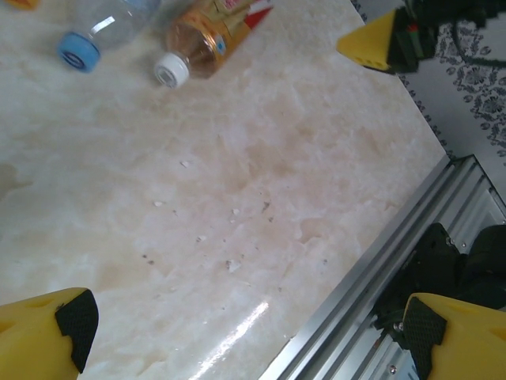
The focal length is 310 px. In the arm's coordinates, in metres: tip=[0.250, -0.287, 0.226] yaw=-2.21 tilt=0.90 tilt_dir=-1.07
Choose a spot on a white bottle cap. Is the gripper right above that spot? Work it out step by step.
White bottle cap: at (171, 69)
Where the gripper would land: (134, 302)
Error right in the image: about -0.001 m
Error up in the image: about 0.207 m
Image right, in the arm's axes = (cos(yaw), sin(yaw)) = (cos(-2.21), sin(-2.21)) = (-0.597, -0.803)
Image up, in the arm's axes = (-sin(yaw), cos(yaw)) = (0.803, -0.597)
Move = error right * image right + error up * image up = -0.001 * (-0.597, -0.803) + 0.207 * (0.803, -0.597) = (0.167, -0.123) m
Target = tip + move = (0.250, -0.287) + (0.167, -0.123) = (0.417, -0.410) m
Distance to move = sqrt(0.167^2 + (-0.123)^2) = 0.207 m
Lined up (within 0.02 m)? 0.207 >= 0.02, so no
